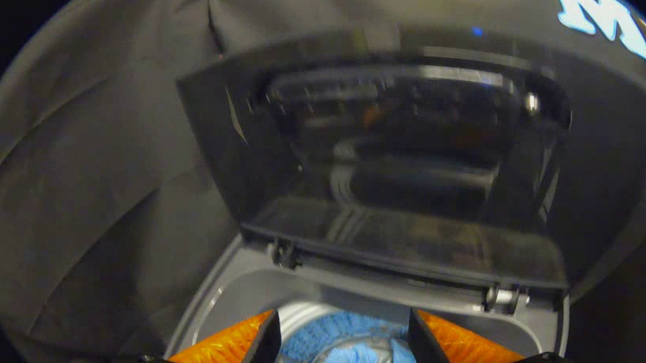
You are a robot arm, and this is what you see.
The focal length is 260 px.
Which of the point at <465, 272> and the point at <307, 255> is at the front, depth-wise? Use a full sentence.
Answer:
When the point at <465, 272> and the point at <307, 255> are compared by distance to the camera, the closer is the point at <465, 272>.
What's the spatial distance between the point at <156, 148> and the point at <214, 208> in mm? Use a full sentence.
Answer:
Between the point at <156, 148> and the point at <214, 208>, the distance is 259 mm.
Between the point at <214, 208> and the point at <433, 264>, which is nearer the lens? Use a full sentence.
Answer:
Comparing the point at <433, 264> and the point at <214, 208>, the smaller distance from the camera belongs to the point at <433, 264>.
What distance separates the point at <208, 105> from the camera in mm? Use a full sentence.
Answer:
The point at <208, 105> appears at a camera distance of 207 mm.
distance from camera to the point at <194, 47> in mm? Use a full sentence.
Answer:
From where the picture was taken, the point at <194, 47> is about 526 mm away.
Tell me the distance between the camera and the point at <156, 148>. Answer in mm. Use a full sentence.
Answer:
The depth of the point at <156, 148> is 548 mm.
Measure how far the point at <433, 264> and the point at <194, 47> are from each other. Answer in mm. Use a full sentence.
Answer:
The distance from the point at <433, 264> to the point at <194, 47> is 735 mm.
